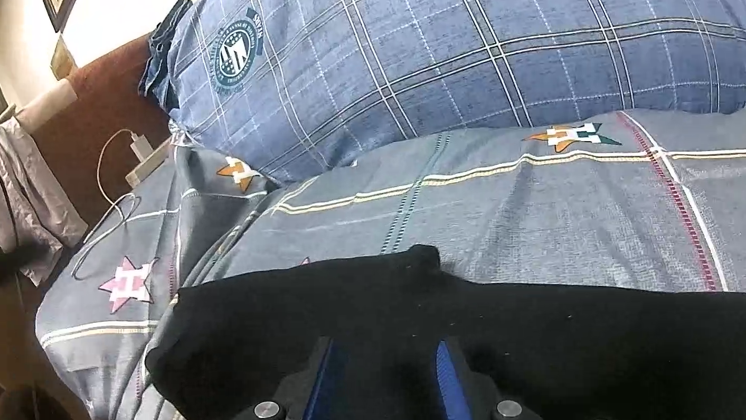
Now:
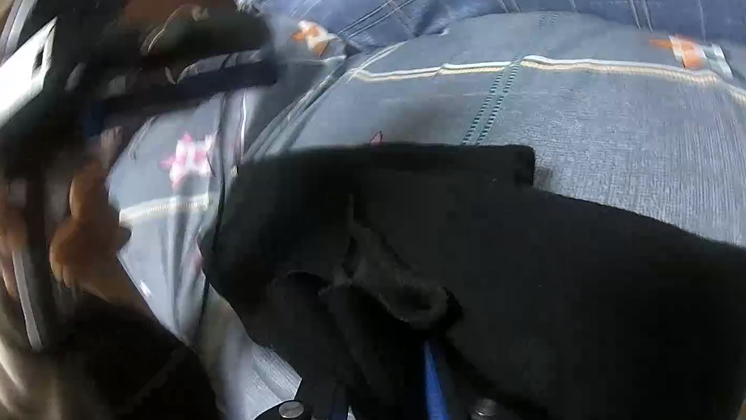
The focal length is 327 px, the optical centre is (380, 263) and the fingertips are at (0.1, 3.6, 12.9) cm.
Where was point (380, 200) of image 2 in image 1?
[317, 306]
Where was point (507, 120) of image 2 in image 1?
[414, 232]
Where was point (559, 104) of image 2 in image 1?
[455, 210]
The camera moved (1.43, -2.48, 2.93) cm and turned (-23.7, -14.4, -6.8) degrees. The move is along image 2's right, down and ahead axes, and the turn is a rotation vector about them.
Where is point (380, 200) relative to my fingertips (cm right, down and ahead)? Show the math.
Same point in image 1: (317, 306)
Lens distortion: small
Corrected for the turn = (317, 306) rotated by (23.7, 14.4, 6.8) degrees = (404, 165)
Parallax in y = 165 - 200 = -35 px
Pixels from centre = 165 - 263 = -98 px
Depth = (focal length × move down - pixels from centre × move ahead) / parallax = (327 × (-2.48) - (-98) × 2.93) / (-35) = (-810.96 - (-287.14)) / (-35) = -523.82 / (-35) = 15.0 cm
Right of the camera = (x - centre x) × depth / focal length = (380 - 380) × 15.0 / 327 = 0.0 cm
Down from the camera = (y - centre y) × depth / focal length = (200 - 263) × 15.0 / 327 = -2.9 cm
Offset = (right, down, depth) - fingertips = (0.0, -2.9, 15.0) - (0.1, 3.6, 12.9) = (-0.1, -6.5, 2.1) cm
If I closed now, would that point be between the fingertips? no
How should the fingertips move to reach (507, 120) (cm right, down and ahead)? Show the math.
Same point in image 1: (414, 232)
Lens distortion: too large to triangulate
Depth ≈ 18.0 cm
Right of the camera ≈ 8.0 cm
Down from the camera ≈ -8.9 cm
Offset = (right, down, depth) - fingertips = (8.0, -8.9, 18.0) - (0.1, 3.6, 12.9) = (7.9, -12.5, 5.1) cm
If I closed now, would that point be between the fingertips? no
